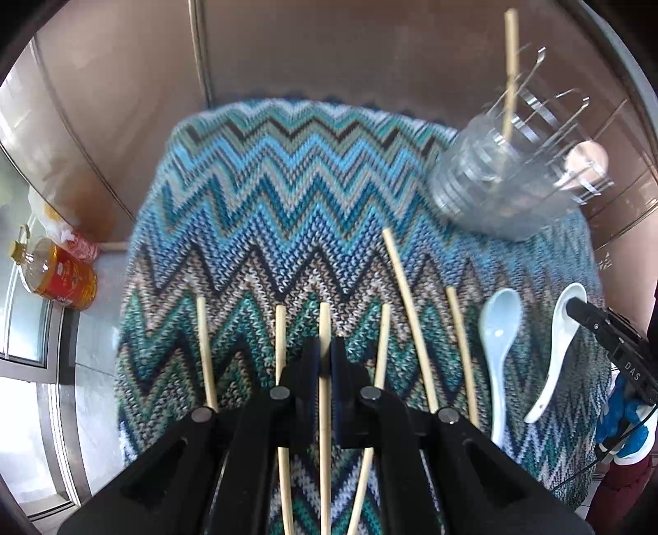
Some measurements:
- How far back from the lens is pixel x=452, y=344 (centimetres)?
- ~16.5 centimetres
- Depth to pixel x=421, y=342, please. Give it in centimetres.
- ~15.9 centimetres
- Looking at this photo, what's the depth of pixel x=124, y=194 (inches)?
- ~14.2 inches
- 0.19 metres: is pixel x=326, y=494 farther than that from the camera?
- No
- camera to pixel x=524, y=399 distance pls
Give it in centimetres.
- ~15.6 centimetres
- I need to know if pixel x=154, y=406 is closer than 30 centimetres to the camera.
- Yes
